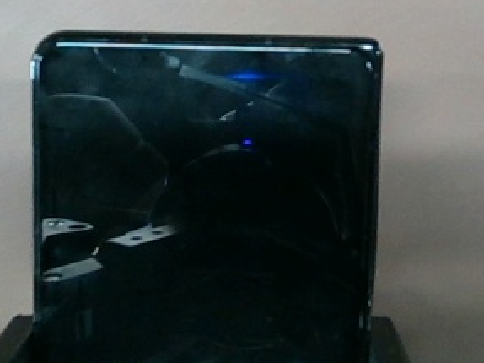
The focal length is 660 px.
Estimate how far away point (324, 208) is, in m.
0.131
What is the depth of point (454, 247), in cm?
19.9
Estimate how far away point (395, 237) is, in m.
0.196
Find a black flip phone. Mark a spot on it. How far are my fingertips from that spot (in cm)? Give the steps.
Where the fingertips would meet: at (202, 342), depth: about 16.4 cm
Black flip phone: at (206, 164), depth: about 13.0 cm
Ahead = object depth - fingertip depth = 13.0 - 16.4 = -3.4 cm
Right of the fingertips: about 0.3 cm
Down from the fingertips: about -4.8 cm
Total distance = sqrt(ahead^2 + right^2 + down^2) = sqrt((-3.4)^2 + 0.3^2 + (-4.8)^2) = 5.9 cm
